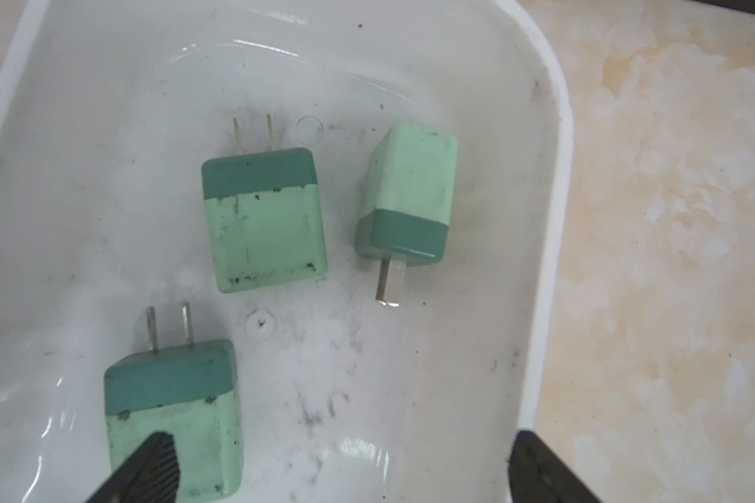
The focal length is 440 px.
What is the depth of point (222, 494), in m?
0.145
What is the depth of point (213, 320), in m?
0.175
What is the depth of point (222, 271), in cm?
15.3
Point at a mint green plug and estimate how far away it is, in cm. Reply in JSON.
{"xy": [168, 389], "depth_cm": 14.6}
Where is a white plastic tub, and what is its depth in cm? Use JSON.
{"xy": [216, 4], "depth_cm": 17.4}
